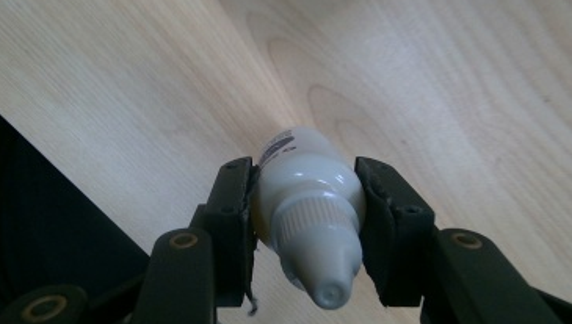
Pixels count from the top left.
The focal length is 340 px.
Query: Give me the depth of the spot at x=467, y=66.
Result: 6.5 inches
Query: Would you say the spot at x=422, y=223 sits under 6 inches away from the camera? (yes/no)
Result: Yes
Query: Does the small white dropper bottle near x=301, y=179 or the spot at x=370, y=127 sit farther from the camera?
Result: The spot at x=370, y=127
